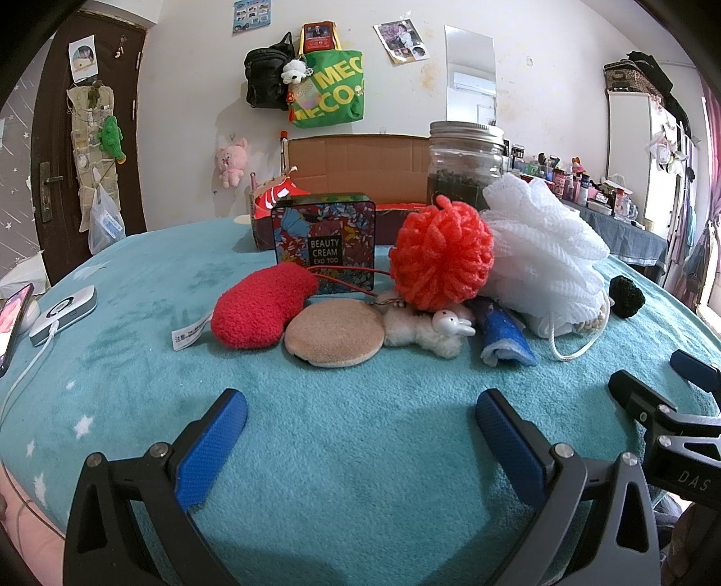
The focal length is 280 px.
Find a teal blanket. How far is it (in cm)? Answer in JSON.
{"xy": [359, 474], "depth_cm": 8.4}
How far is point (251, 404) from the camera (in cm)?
11.0
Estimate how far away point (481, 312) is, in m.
0.148
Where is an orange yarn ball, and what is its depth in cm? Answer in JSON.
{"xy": [441, 257], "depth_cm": 12.4}
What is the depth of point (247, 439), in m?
0.095
